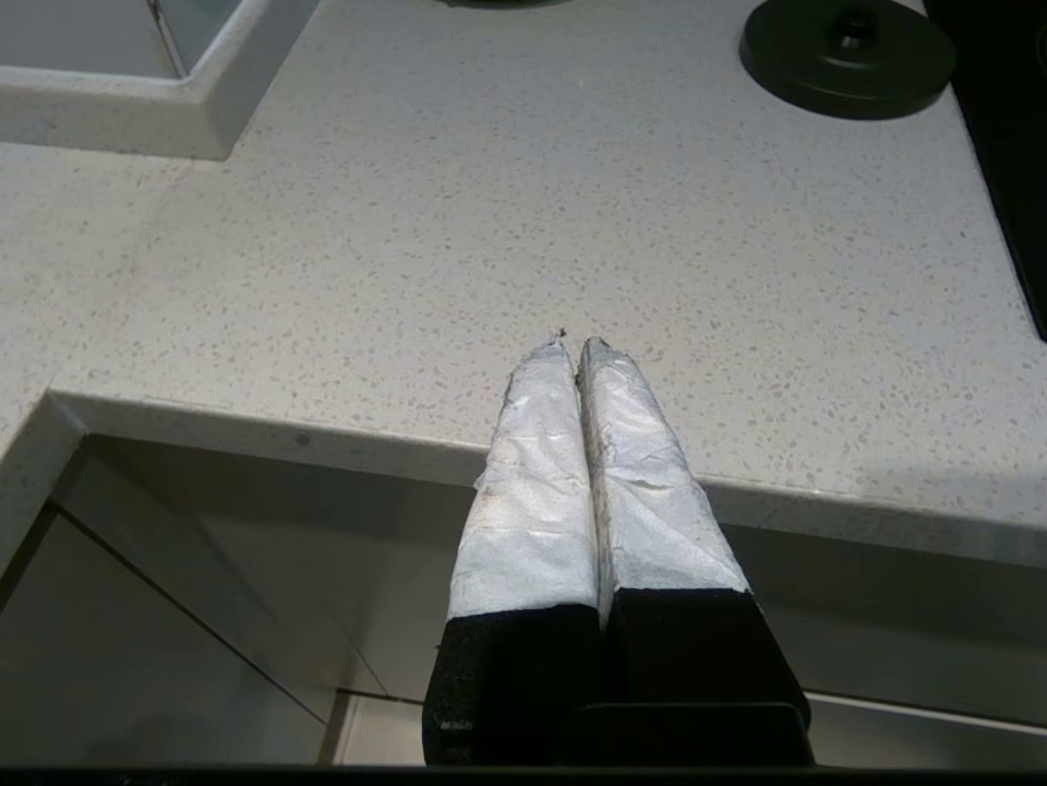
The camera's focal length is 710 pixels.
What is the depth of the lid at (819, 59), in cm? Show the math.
True span ~ 14.2 cm
Opposite edges: (742, 59), (954, 59)
Span in the image = 954 - 742 = 212 px
Depth = focal length * true span / span in the image = 710 * 14.2 / 212 = 47.6 cm
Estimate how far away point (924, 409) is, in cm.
33.6
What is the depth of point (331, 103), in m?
0.471
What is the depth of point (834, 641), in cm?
52.4
